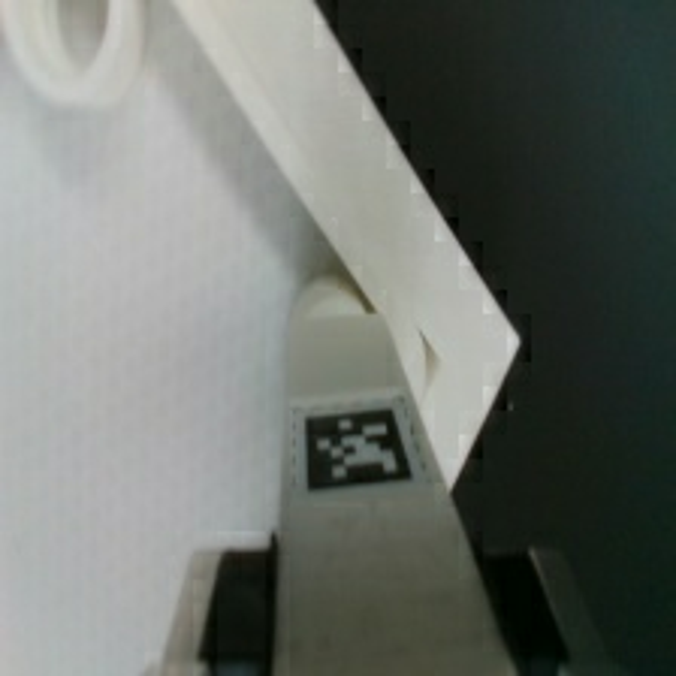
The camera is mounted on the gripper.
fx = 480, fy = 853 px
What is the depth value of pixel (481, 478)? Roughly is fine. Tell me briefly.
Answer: I'd say 20 cm.
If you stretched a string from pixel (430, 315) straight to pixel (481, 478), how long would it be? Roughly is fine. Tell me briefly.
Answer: approx 6 cm
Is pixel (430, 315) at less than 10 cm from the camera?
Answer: no
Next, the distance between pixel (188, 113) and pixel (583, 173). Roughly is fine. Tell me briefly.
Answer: Straight line: 15 cm.
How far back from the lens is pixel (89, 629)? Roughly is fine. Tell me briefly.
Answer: About 18 cm from the camera.
